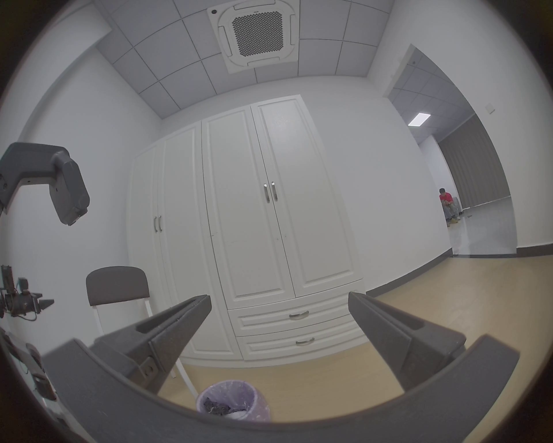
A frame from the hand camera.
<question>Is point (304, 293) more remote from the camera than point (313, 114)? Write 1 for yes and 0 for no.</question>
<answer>0</answer>
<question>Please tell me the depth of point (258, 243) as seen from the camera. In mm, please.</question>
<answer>From where the picture was taken, point (258, 243) is about 807mm away.</answer>
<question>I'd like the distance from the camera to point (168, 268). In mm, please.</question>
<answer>From the lens, point (168, 268) is about 816mm away.</answer>
